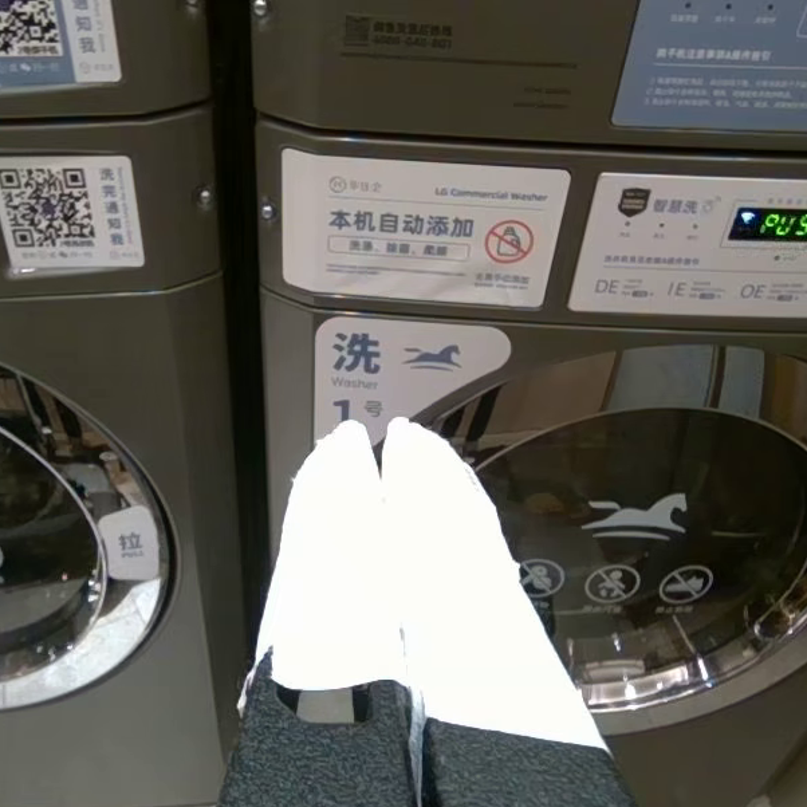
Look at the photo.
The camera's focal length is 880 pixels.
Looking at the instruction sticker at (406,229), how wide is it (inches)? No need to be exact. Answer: 4 inches
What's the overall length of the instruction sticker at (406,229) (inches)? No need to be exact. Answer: 8 inches
